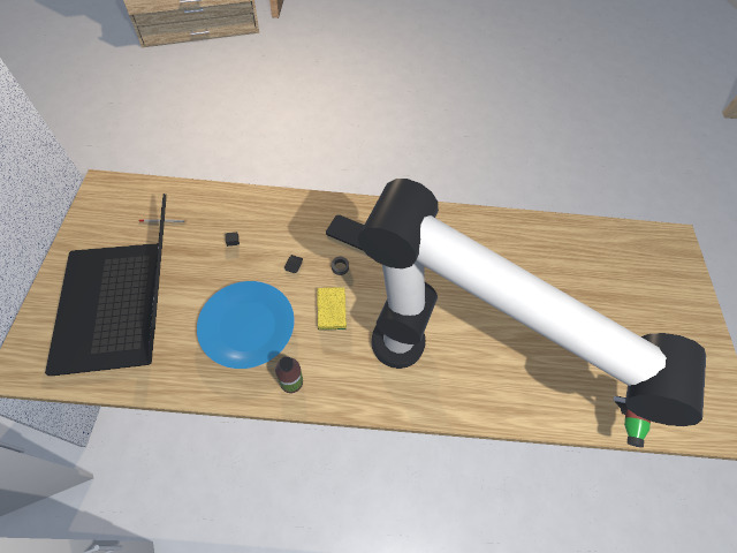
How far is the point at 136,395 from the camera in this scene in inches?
42.31

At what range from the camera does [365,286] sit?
1.251 m

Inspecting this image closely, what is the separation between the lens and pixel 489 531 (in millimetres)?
1542

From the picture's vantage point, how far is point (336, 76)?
263.0cm

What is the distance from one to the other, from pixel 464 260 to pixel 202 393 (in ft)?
2.319

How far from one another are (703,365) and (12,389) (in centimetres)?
137.1

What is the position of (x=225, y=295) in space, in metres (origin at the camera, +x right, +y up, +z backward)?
(-0.365, -0.048, -1.194)

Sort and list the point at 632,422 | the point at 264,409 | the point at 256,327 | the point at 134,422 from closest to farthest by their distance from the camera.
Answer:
1. the point at 632,422
2. the point at 264,409
3. the point at 256,327
4. the point at 134,422

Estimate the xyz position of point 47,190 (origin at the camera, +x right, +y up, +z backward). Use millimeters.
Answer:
(-885, 237, -1295)

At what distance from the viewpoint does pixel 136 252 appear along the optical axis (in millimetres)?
1248

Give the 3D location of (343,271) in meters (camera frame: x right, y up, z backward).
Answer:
(-0.066, 0.014, -1.248)

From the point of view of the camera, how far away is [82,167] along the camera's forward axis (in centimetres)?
220.4

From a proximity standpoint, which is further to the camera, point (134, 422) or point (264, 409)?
point (134, 422)

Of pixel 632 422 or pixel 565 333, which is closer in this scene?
pixel 565 333

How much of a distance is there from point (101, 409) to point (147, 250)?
2.519 ft

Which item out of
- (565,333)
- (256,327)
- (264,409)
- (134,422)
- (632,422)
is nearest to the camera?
(565,333)

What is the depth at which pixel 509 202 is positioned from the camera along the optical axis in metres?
2.246

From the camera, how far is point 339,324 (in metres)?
1.164

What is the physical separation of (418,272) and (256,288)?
1.731 ft

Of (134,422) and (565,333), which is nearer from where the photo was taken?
(565,333)

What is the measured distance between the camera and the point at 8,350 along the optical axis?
1110 millimetres

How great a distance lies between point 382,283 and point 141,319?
61.3 cm

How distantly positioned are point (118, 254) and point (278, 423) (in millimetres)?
802
